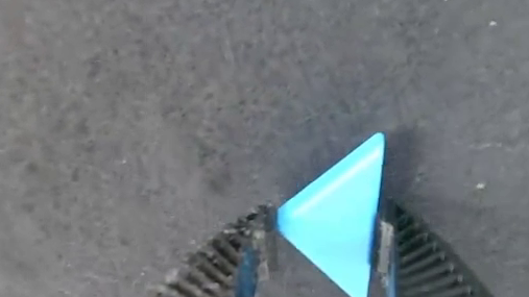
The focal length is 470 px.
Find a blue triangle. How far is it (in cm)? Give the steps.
Location: (328, 221)
Endpoints: (280, 209), (374, 220)
Size in pixels = √((374 − 280)² + (220 − 209)²) = 95 px
Actual size ≈ 2.4 cm
Distance from the camera = focal length × actual size / size in pixels = 470 × 2.4 / 95 = 11.9 cm
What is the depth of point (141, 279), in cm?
15.1
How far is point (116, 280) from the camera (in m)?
0.151
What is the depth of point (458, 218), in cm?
13.3
